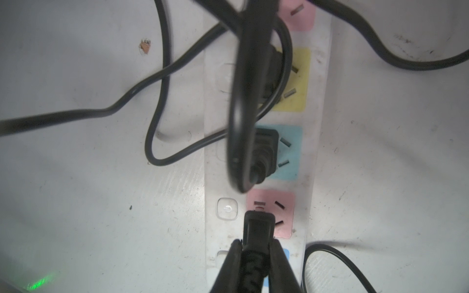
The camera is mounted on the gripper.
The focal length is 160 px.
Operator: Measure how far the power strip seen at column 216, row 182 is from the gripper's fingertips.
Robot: 0.05 m away.
